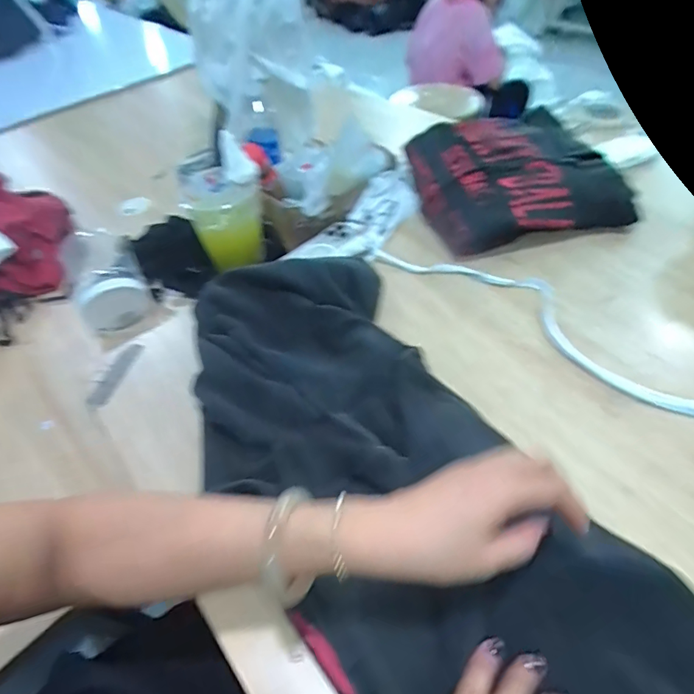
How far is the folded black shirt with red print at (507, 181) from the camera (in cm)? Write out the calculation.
Opposite edges: (422, 213), (623, 175)
Real size ≈ 32.9 cm
Size in the image = √((623 − 422)² + (213 − 175)²) = 205 px
Focal length ≈ 450 px
Depth = focal length × real size ÷ size in the image = 450 × 32.9 ÷ 205 = 72.2 cm
